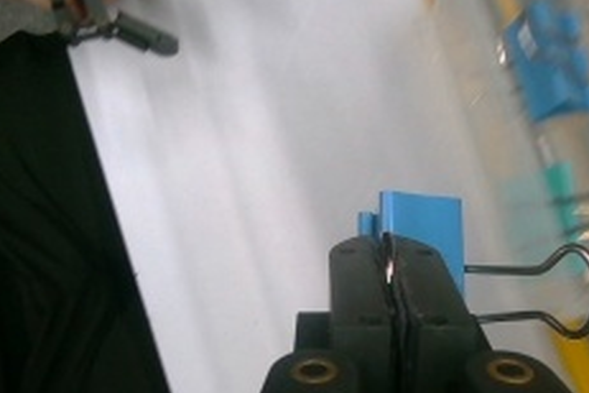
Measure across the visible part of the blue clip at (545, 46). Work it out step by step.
Physical span ≈ 4.4 cm
Edge pixels: (534, 4), (563, 113)
Apparent span = √((563 - 534)² + (113 - 4)²) = 113 px
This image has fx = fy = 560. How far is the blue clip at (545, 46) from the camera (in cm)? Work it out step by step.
Distance = focal length · physical span / apparent span = 560 · 4.4 / 113 = 21.8 cm
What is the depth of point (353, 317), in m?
0.087
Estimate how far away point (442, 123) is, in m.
0.451
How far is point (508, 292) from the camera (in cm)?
43.5
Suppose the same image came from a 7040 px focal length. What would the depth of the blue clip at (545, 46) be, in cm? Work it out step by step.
Distance = focal length · physical span / apparent span = 7040 · 4.4 / 113 = 274.1 cm
